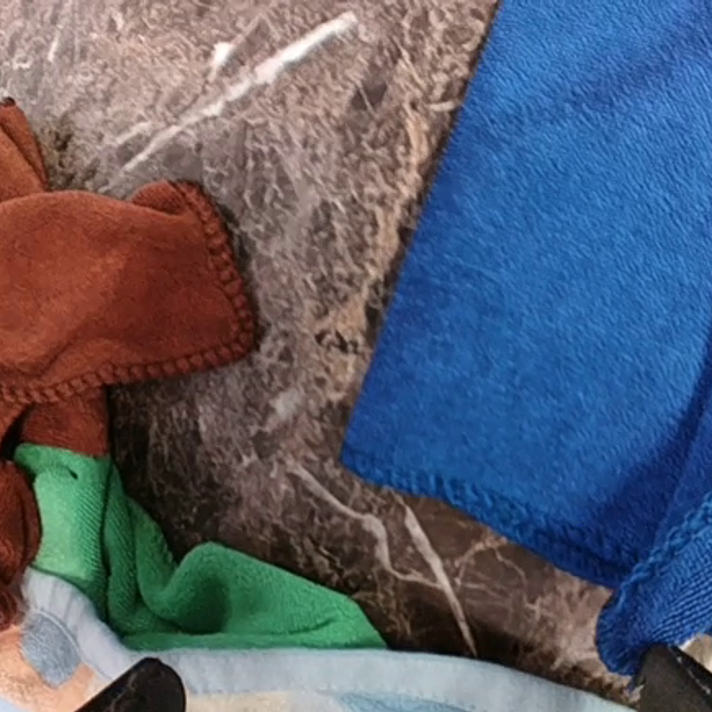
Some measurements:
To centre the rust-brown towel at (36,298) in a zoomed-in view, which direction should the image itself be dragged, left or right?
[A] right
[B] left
[A] right
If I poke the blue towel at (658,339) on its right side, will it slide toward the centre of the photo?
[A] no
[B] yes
[B] yes
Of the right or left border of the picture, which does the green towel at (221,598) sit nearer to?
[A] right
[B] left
[B] left
